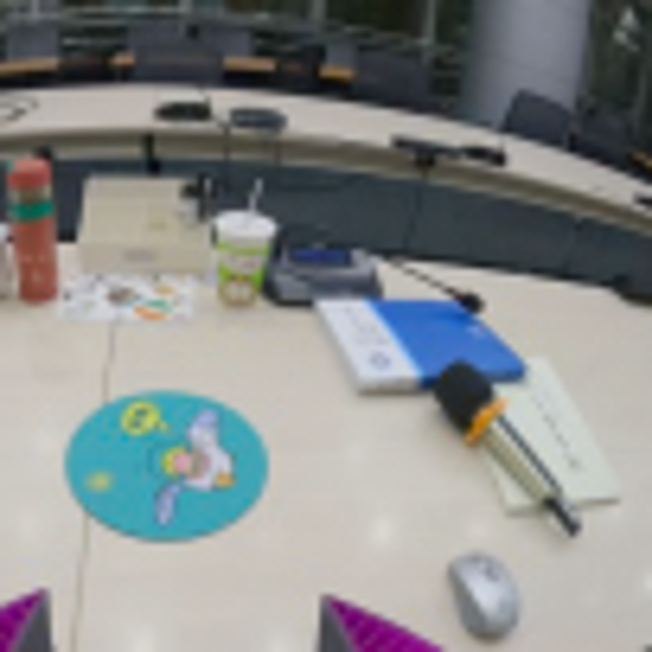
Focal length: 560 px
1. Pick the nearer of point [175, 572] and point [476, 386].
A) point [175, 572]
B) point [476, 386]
A
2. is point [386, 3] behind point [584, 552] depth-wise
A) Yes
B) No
A
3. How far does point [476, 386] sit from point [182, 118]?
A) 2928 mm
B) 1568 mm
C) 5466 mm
B
